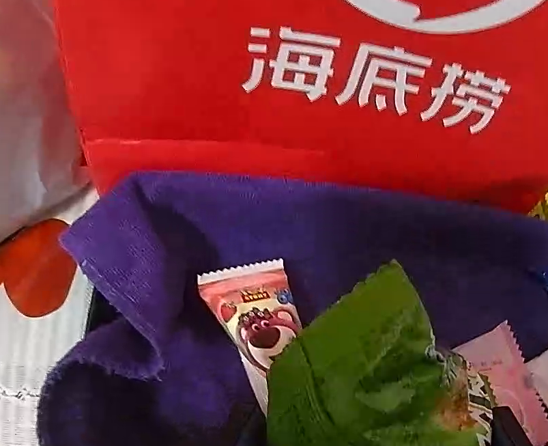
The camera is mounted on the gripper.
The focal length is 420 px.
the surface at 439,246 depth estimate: 19.0 cm
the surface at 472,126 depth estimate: 14.9 cm
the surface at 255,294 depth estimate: 16.0 cm
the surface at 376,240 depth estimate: 18.6 cm
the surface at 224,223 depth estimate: 17.4 cm
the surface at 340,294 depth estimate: 17.9 cm
